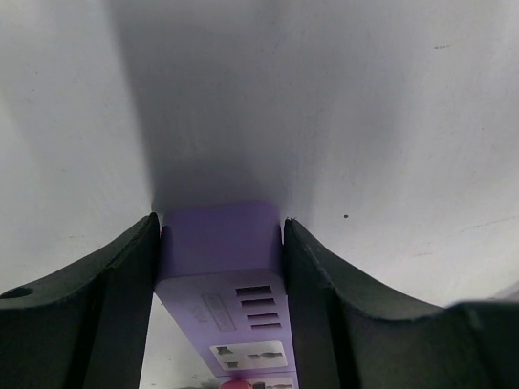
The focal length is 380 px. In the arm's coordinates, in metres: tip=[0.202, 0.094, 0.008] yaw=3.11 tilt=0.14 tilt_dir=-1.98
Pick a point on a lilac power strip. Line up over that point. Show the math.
Lilac power strip: at (219, 286)
Going straight down, the gripper lands at: (223, 225)
Offset right in the image ≈ -0.001 m
Offset up in the image ≈ -0.002 m
Image right, in the arm's axes = (cos(yaw), sin(yaw)) = (cos(3.11), sin(3.11)) = (-1.000, 0.032)
Image up, in the arm's axes = (-sin(yaw), cos(yaw)) = (-0.032, -1.000)
Move = offset right × image right + offset up × image up = -0.001 × (-1.000, 0.032) + (-0.002) × (-0.032, -1.000) = (0.001, 0.002) m
New position = tip + move = (0.202, 0.094) + (0.001, 0.002) = (0.203, 0.096) m
Distance to move = √(0.001² + 0.002²) = 0.002 m
Lined up before moving (within 0.02 m)? 0.002 < 0.02, so yes
